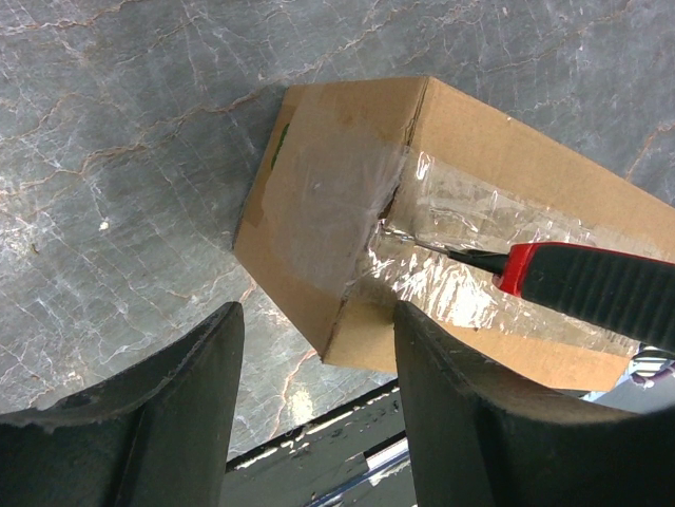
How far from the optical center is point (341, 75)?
0.816 ft

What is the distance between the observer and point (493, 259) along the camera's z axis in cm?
14.4

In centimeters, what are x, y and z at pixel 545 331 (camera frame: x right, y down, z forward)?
(8.6, 3.2, 19.0)

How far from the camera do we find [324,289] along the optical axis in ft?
0.498

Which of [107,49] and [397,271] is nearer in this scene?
[397,271]

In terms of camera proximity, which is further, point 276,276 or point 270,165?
point 270,165

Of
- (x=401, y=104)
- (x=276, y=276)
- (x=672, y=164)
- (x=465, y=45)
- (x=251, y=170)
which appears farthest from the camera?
(x=672, y=164)

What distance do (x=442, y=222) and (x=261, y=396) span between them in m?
0.180

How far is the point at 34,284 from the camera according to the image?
20.3cm

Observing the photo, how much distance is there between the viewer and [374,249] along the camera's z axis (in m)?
0.140

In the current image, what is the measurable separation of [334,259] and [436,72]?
179 millimetres

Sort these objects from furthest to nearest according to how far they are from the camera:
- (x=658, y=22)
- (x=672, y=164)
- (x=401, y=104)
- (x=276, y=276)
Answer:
1. (x=672, y=164)
2. (x=658, y=22)
3. (x=276, y=276)
4. (x=401, y=104)

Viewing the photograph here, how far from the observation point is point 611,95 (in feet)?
1.180

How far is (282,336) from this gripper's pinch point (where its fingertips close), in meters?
0.130

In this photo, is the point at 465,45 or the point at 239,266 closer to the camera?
the point at 239,266

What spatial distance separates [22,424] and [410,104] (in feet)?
0.408

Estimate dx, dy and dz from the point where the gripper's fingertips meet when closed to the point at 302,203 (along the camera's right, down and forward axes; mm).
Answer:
(-7, -39, 34)

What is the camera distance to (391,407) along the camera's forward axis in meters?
0.332

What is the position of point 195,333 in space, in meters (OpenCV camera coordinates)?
(-0.036, 0.020, 0.113)

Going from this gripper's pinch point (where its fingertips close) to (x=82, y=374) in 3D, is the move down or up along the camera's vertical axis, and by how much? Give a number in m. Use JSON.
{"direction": "down", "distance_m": 0.042}

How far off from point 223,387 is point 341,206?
0.071 m

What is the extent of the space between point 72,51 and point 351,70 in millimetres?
136

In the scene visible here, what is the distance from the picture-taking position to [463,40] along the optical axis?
0.921 ft

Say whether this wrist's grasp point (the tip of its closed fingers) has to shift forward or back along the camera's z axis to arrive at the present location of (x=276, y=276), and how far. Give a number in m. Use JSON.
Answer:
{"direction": "forward", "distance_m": 0.038}

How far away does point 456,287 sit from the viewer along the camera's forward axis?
0.160m

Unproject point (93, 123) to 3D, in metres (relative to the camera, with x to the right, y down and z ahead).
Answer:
(-0.109, -0.058, 0.198)
